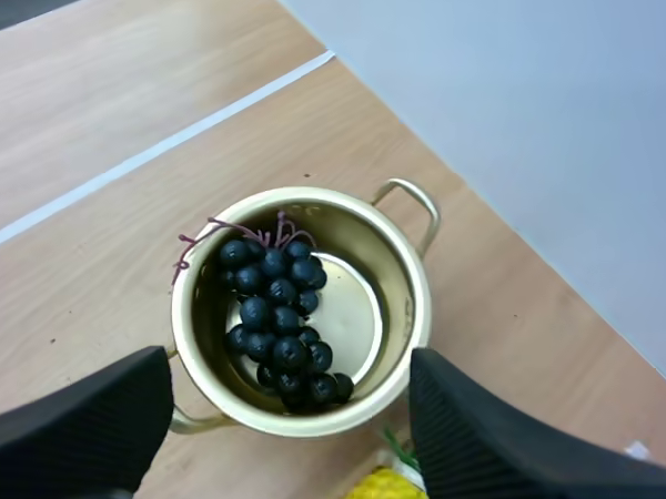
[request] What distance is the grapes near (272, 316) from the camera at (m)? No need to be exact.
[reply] roughly 0.29m
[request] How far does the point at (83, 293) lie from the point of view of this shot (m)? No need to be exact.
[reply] roughly 0.34m
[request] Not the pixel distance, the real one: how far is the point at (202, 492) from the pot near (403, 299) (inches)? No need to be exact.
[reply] roughly 7in
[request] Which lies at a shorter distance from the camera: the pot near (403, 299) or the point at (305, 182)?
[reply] the pot near (403, 299)
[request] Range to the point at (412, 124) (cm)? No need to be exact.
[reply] roughly 42cm
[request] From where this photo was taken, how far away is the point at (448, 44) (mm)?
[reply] roughly 328mm
